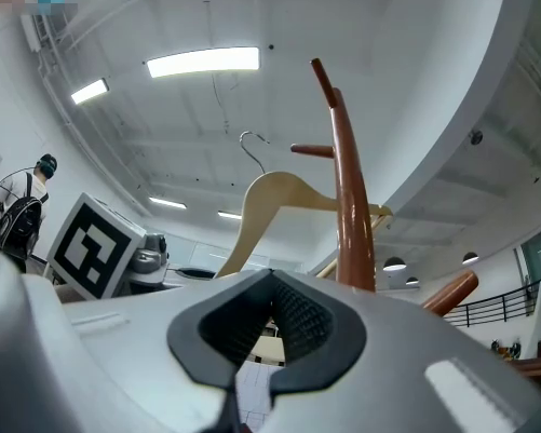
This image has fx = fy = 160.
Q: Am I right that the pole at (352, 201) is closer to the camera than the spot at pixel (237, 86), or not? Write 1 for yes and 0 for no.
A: 1
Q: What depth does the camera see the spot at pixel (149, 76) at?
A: 176.4 cm
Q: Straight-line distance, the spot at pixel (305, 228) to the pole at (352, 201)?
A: 476.8 cm
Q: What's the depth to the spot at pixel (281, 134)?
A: 254.2 cm
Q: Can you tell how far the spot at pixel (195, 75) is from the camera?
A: 176.3 cm
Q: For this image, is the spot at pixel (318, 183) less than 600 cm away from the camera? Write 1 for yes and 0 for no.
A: 1
